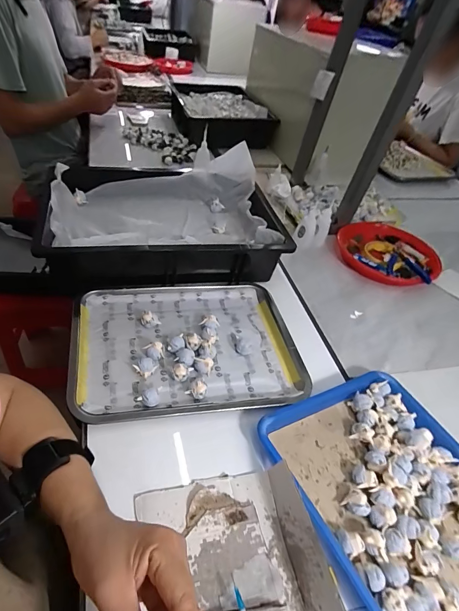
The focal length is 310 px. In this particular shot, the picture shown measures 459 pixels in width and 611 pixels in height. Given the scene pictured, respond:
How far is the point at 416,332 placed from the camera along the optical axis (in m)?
0.63

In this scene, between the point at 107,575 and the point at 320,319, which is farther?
the point at 320,319

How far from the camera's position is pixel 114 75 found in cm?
170.5

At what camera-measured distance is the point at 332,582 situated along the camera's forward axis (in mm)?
275

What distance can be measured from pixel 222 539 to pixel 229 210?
677 millimetres

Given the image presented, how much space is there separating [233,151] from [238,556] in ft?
2.52

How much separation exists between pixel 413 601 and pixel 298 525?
125 millimetres

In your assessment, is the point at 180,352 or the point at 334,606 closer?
the point at 334,606

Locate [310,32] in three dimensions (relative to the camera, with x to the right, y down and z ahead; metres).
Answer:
(0.325, -1.197, 1.723)

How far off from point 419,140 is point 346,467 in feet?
5.08

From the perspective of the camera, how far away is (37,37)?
167.5cm

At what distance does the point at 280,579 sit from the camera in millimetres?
296

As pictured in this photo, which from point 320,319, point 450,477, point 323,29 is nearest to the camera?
point 450,477

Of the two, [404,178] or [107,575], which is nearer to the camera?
[107,575]

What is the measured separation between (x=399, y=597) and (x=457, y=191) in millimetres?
1215

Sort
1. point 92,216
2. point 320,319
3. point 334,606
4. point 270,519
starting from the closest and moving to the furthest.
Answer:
point 334,606, point 270,519, point 320,319, point 92,216

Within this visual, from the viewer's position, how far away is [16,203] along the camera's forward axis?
1505mm

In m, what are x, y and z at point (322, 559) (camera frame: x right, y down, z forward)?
(0.088, 0.249, 0.286)

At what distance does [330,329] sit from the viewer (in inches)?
23.56

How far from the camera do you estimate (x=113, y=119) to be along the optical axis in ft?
7.28

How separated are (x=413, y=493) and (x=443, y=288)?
0.47 m

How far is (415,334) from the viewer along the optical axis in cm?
62.7

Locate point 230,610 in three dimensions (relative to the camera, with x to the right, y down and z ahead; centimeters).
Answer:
(0.1, 29.8, 26.5)
